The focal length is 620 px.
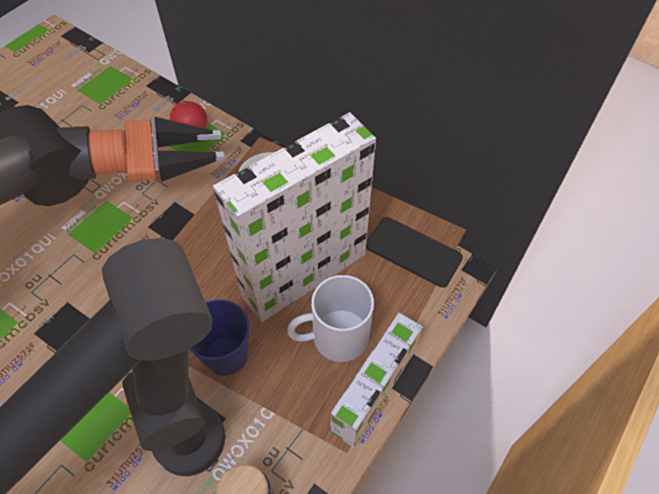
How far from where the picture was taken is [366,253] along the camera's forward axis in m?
1.00

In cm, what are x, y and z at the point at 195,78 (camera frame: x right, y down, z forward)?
(-35.3, -44.6, 166.6)

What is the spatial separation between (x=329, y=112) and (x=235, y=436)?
80.4 centimetres

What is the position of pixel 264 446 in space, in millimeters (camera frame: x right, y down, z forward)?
(-87, 269, 839)

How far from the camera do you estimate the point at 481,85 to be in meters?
1.08

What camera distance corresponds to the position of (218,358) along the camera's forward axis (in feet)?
2.64

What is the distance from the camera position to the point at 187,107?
42.69 inches

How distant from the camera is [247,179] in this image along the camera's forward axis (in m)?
0.72

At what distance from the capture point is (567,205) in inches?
74.51

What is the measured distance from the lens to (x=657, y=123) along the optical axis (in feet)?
6.82

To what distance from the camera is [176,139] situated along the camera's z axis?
3.147ft

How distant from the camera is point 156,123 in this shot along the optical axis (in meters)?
0.94

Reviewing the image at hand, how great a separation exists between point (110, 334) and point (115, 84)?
82.1cm

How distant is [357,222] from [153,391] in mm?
390

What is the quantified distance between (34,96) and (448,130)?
778mm

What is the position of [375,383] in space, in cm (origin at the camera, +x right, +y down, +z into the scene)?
(5.9, 17.6, 79.1)

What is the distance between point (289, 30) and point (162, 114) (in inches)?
13.05

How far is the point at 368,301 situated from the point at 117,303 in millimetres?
419
